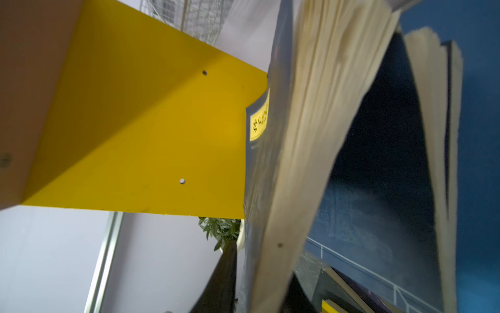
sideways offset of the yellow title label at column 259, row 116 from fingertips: 1.1 centimetres to the right.
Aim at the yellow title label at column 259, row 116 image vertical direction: Up.
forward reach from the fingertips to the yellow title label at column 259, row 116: 14.3 centimetres.
